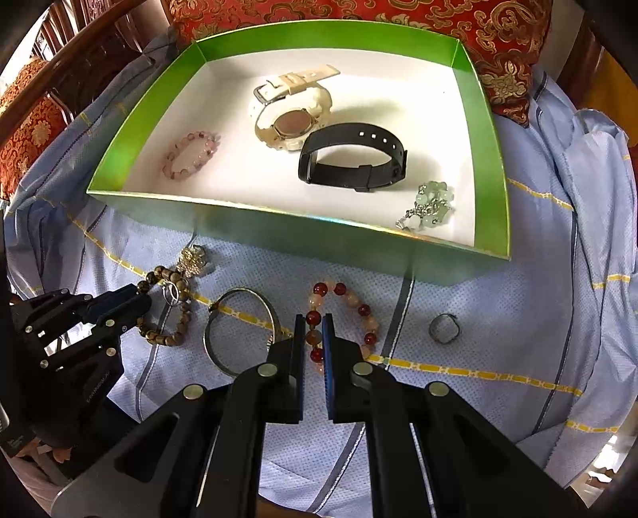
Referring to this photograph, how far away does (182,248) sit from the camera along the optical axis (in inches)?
6.51

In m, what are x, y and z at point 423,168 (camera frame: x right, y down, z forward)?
(0.076, -0.064, 0.152)

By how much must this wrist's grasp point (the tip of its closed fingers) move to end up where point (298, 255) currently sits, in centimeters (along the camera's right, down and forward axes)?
(-1.2, -3.9, 2.0)

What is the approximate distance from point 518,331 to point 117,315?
0.262 m

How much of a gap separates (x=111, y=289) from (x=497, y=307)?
30.4cm

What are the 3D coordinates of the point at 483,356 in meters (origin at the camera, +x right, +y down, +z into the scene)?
(0.103, 0.059, 0.116)

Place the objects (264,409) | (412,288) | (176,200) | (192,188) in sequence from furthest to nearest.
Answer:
1. (192,188)
2. (412,288)
3. (176,200)
4. (264,409)

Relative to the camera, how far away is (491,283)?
127mm

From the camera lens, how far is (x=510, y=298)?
12.2 cm

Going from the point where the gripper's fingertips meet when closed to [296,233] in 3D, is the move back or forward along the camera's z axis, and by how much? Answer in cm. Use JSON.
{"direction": "back", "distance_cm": 2.3}

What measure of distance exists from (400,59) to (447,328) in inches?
8.52

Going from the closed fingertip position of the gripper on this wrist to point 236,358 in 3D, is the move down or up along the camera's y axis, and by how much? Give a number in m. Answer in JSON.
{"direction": "down", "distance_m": 0.025}

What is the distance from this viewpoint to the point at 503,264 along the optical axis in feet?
0.244

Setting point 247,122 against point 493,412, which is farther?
point 247,122

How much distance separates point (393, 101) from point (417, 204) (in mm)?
106

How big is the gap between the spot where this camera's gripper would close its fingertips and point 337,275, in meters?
0.034

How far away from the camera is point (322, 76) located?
12.5 centimetres

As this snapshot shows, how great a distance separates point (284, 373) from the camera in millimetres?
77

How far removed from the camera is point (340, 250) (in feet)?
0.385

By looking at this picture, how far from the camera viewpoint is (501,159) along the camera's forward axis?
0.261 feet

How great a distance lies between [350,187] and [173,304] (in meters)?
0.148

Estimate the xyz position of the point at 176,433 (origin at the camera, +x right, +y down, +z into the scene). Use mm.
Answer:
(-34, 43, 42)

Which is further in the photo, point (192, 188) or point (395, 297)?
point (192, 188)

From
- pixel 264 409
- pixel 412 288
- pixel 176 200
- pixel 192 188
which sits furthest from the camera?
pixel 192 188

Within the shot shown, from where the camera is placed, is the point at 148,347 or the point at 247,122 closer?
the point at 148,347

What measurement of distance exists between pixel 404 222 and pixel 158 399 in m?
0.213

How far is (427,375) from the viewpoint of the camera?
0.120 meters
